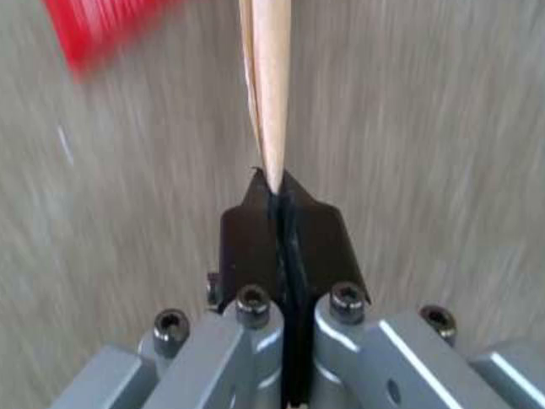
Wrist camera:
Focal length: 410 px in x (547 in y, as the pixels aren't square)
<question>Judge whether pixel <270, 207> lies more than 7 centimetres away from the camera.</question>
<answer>yes</answer>
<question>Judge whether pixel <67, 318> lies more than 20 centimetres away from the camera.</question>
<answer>no</answer>
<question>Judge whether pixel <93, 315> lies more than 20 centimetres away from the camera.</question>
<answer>no</answer>
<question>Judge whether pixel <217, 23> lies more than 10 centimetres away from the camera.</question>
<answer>yes</answer>
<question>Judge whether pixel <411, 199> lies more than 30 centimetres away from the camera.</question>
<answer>no</answer>
